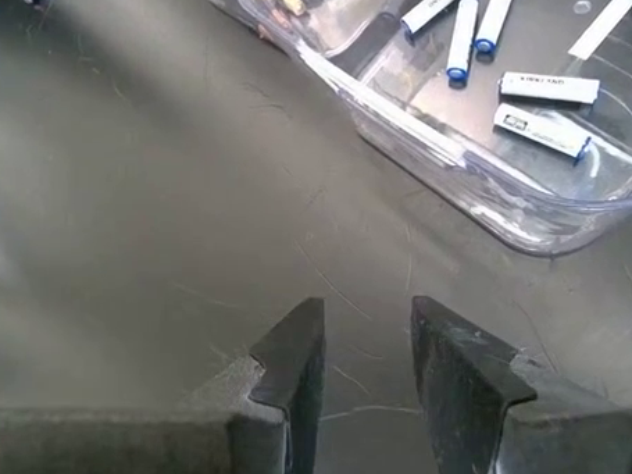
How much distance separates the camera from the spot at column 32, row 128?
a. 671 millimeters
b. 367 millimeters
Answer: b.
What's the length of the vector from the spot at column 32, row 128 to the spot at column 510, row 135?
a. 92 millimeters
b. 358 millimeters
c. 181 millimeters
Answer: b.
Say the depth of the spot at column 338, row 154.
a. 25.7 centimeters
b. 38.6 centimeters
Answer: a.
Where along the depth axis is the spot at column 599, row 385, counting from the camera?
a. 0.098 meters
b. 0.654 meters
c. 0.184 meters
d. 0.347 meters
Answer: c.
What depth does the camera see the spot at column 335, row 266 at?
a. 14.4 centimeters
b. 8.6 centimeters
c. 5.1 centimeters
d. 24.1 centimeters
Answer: d.
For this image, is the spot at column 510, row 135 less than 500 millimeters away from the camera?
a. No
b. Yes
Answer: b.
